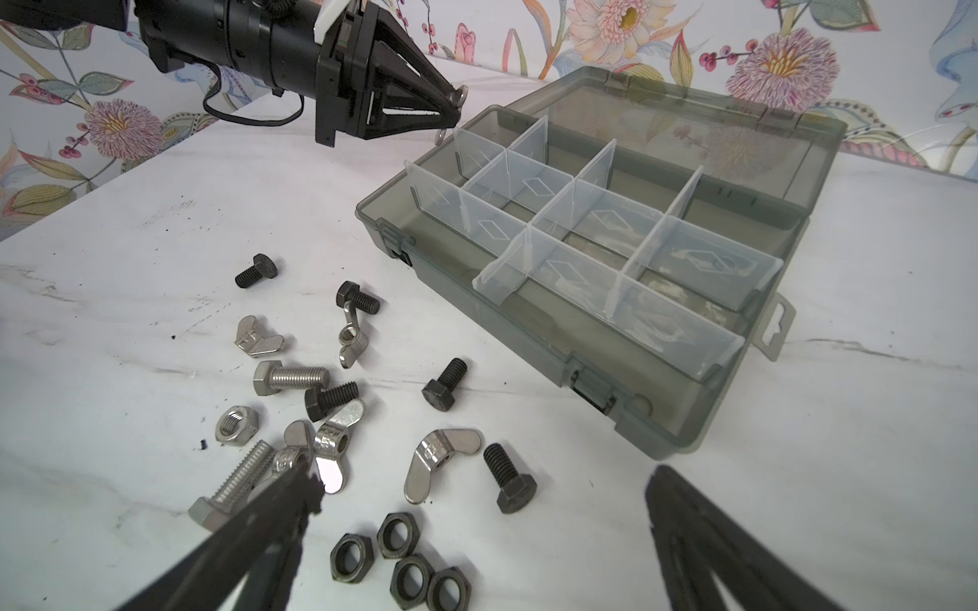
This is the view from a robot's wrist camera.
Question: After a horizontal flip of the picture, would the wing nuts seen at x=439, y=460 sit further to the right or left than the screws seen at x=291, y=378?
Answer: Left.

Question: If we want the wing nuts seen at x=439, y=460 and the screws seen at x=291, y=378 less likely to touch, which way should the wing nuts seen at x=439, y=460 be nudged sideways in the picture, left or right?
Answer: Right.

